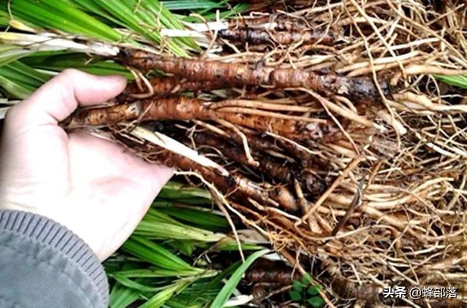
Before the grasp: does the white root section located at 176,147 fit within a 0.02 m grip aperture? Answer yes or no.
yes
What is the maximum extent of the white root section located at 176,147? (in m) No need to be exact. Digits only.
0.07
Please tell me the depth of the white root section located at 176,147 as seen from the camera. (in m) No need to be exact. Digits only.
0.66
